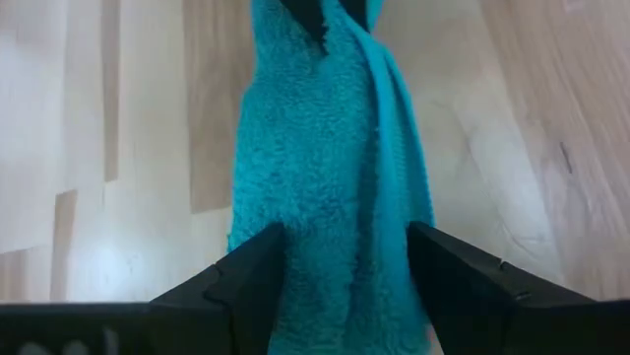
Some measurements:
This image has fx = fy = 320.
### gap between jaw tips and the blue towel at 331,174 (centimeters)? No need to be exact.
2 cm

